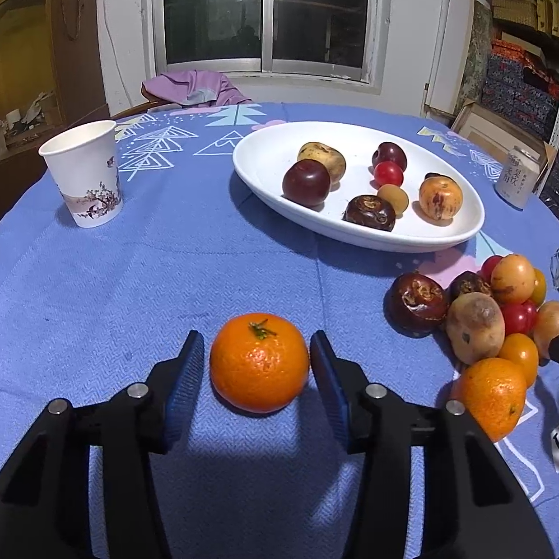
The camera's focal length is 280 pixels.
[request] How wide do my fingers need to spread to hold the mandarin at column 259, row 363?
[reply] approximately 4.0 cm
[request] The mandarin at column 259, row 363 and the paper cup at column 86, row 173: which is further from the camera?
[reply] the paper cup
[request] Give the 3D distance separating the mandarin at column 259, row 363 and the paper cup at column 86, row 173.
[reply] approximately 19.7 cm
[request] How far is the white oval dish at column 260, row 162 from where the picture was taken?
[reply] approximately 27.0 cm
